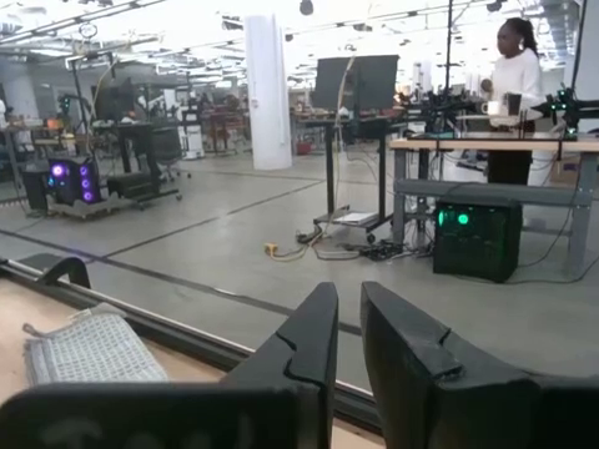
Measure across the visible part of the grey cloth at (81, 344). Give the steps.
True size: about 12.5 cm
Edge pixels: (25, 346), (141, 342)
Size in pixels = sqrt((141 - 25)^2 + (346 - 342)^2) = 116 px
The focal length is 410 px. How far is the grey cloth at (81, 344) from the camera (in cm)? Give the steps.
Depth = focal length * true size / size in pixels = 410 * 12.5 / 116 = 44.2 cm
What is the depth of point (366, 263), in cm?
289.0
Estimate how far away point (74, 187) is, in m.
4.035
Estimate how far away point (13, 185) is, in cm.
489.4
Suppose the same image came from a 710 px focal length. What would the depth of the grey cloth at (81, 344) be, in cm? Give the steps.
Depth = focal length * true size / size in pixels = 710 * 12.5 / 116 = 76.5 cm
